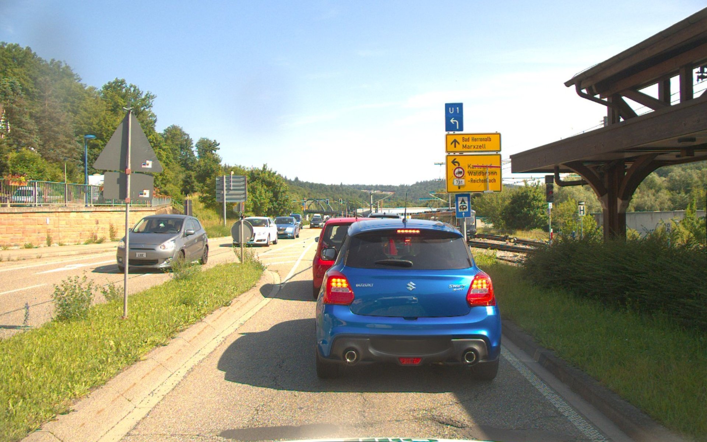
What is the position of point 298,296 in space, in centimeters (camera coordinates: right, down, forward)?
(-118, 145, 1144)

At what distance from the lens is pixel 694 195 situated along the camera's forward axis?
70.7 meters

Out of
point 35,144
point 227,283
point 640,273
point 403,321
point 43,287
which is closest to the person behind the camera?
point 403,321

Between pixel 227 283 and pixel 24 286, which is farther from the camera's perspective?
pixel 24 286

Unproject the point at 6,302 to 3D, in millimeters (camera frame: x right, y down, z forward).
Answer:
(-6166, 1408, 10381)

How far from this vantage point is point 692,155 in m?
10.5

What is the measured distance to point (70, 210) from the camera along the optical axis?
2629 centimetres

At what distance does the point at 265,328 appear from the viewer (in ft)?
26.8

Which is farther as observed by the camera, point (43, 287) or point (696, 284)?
point (43, 287)

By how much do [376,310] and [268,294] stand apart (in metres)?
6.60

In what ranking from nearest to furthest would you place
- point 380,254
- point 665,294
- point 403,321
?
1. point 403,321
2. point 380,254
3. point 665,294

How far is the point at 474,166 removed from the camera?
19.2 metres

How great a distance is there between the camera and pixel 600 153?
10497mm

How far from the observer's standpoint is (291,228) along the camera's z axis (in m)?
39.9

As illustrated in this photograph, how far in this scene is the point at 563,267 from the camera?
1060cm

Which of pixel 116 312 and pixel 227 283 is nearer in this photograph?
pixel 116 312

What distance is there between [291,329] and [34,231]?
1972cm

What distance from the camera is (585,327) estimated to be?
7059 millimetres

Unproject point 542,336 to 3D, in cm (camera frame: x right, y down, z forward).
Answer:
(213, 132, 691)

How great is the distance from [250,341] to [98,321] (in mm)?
1889

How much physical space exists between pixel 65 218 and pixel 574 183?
21.6 meters

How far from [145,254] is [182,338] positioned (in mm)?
9619

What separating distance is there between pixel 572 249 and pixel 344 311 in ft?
22.5
